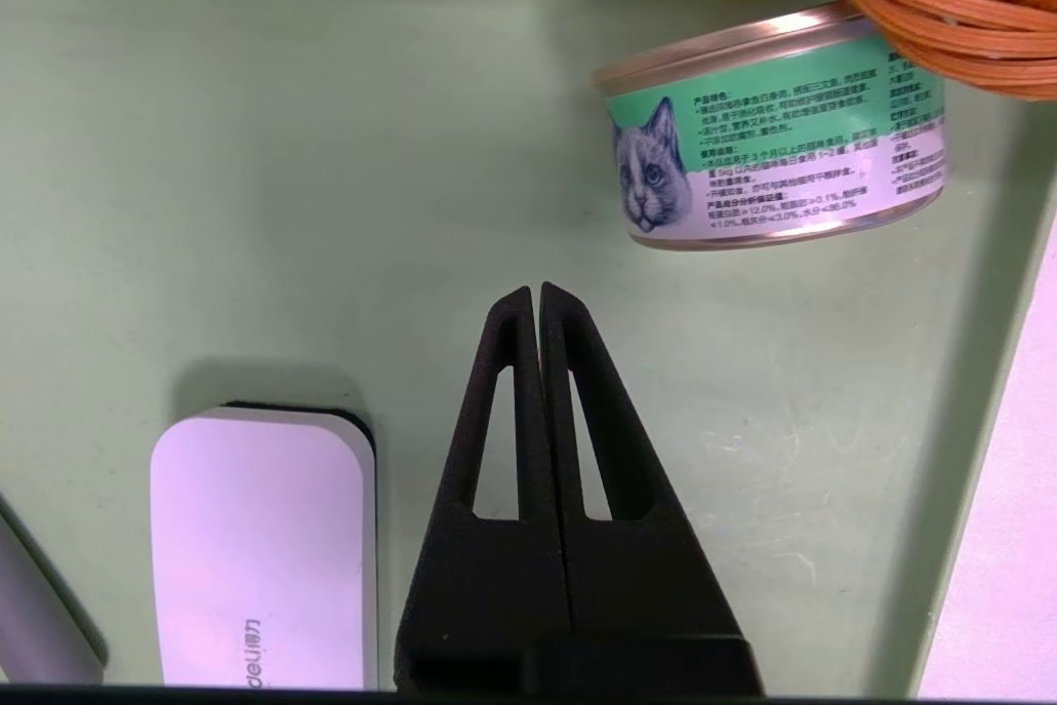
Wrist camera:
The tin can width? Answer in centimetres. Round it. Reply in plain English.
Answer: Probably around 4 cm.
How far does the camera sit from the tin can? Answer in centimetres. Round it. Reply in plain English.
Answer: Around 11 cm.
